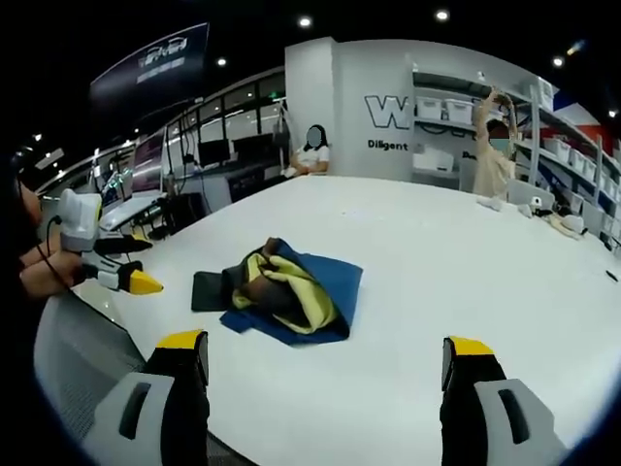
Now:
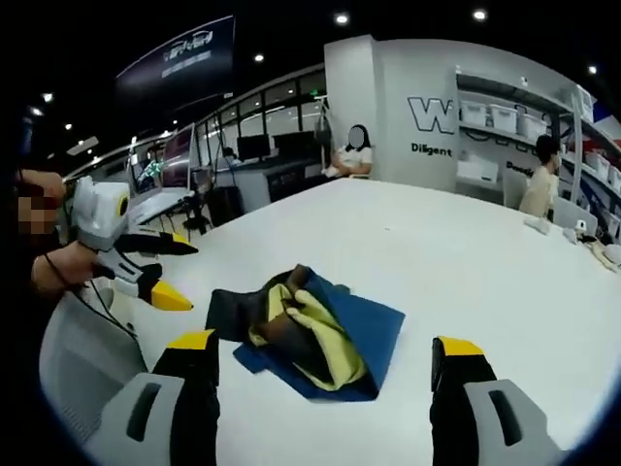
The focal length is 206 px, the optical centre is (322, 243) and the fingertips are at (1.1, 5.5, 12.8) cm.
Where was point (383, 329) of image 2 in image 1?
[346, 278]
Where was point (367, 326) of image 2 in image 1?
[333, 277]
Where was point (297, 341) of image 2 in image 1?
[275, 295]
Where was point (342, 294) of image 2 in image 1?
[309, 257]
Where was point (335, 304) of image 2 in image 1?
[304, 262]
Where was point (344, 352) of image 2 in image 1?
[317, 298]
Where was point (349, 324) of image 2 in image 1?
[318, 274]
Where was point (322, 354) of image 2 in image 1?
[298, 301]
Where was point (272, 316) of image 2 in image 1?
[252, 278]
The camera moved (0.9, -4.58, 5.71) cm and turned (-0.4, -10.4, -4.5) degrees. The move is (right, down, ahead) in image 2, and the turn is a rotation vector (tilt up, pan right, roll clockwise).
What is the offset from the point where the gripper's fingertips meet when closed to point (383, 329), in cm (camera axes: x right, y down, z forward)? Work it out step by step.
In image 1: (346, 278)
Lens distortion: too large to triangulate
Estimated depth ≈ 20.7 cm
Right of the camera ≈ 6.9 cm
Down from the camera ≈ 9.6 cm
From the fingertips = (right, down, depth) - fingertips = (6.9, 9.6, 20.7) - (1.1, 5.5, 12.8) = (5.8, 4.1, 7.9) cm
Would the fingertips close on that exact spot? no
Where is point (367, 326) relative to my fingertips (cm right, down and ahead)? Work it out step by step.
In image 1: (333, 277)
Lens distortion: too large to triangulate
Estimated depth ≈ 20.3 cm
Right of the camera ≈ 4.8 cm
Down from the camera ≈ 8.9 cm
From the fingertips = (right, down, depth) - fingertips = (4.8, 8.9, 20.3) - (1.1, 5.5, 12.8) = (3.7, 3.4, 7.5) cm
Would the fingertips close on that exact spot? no
